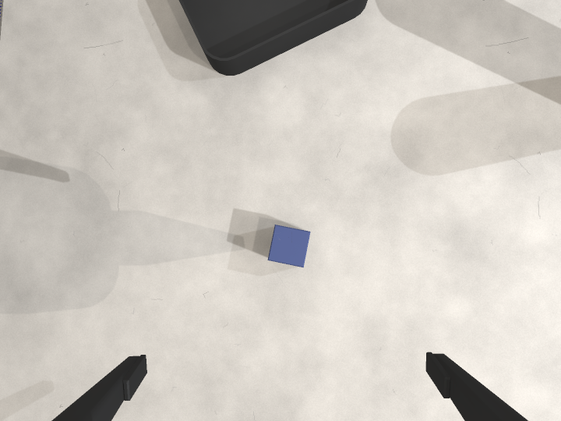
How far away does the point at column 85, row 125 sit from the point where this was shot?
The estimated depth of the point at column 85, row 125 from the camera is 0.317 meters.
Give me the depth of the point at column 71, row 286.
The camera's distance to the point at column 71, row 286 comes out to 0.307 meters.
Is the block located at column 289, row 245 at less than 0.7 meters from the camera?
yes
